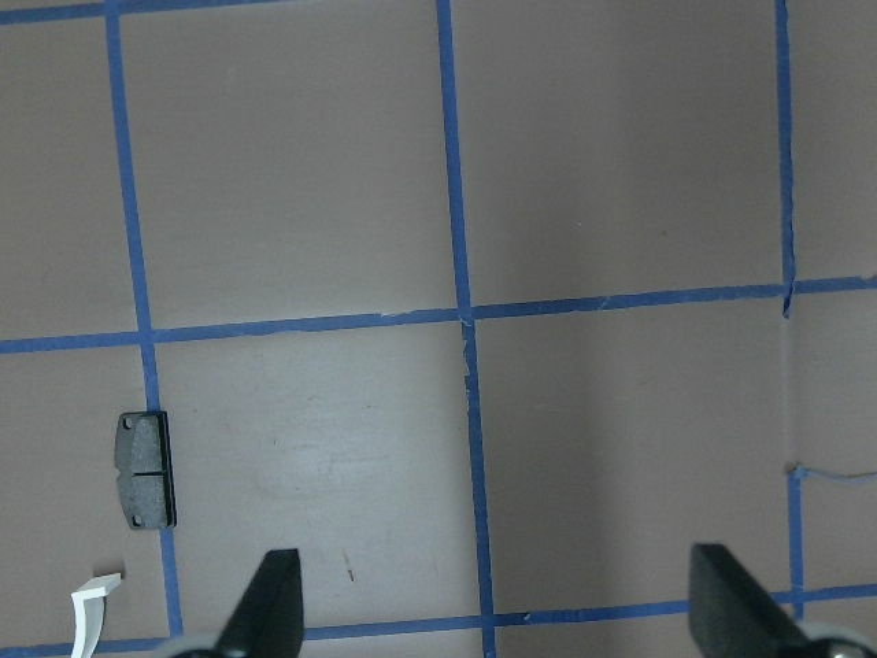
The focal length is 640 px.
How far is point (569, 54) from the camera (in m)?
0.461
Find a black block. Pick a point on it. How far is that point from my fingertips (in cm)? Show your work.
Where the fingertips would meet: pixel (491, 559), depth ≈ 16.0 cm
Black block: pixel (143, 470), depth ≈ 47.2 cm
Forward = object depth − fingertip depth = 47.2 − 16.0 = 31.2 cm
Right of the fingertips ≈ -23.5 cm
Down from the fingertips ≈ 4.6 cm
Distance = √(forward² + right² + down²) = √(31.2² + (-23.5)² + 4.6²) = 39.3 cm
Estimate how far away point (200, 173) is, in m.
0.466
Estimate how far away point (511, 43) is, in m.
0.460
